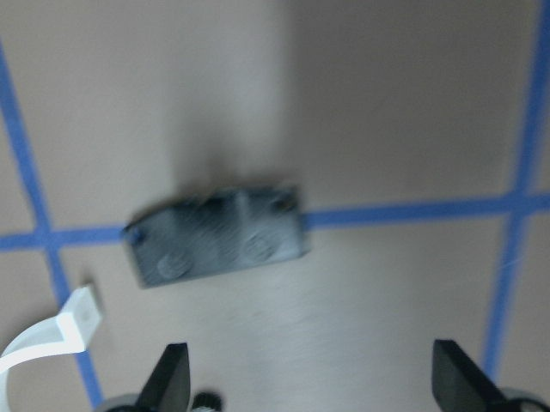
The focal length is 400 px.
Prompt: When you look at this photo, can you tell me which of the two, the point at (504, 384) or the point at (195, 161), is positioned farther away from the camera that took it?
Response: The point at (504, 384)

Prompt: how far the point at (504, 384) from the point at (210, 233)
I need it in metres. No need to be exact.
Response: 0.22m

Prompt: Check: the point at (366, 175) nearer than 0.09m to camera? Write 1 for yes and 0 for no.
Response: 0

Prompt: 0.09m: is the point at (20, 57) farther than that from the camera? Write 1 for yes and 0 for no.
Response: 1

Prompt: the point at (93, 84) vs the point at (365, 253), which is further away
Response: The point at (365, 253)

Prompt: How far away does the point at (210, 233) sit from the point where this was shot (metres)? No need to be exact.
Response: 0.20m

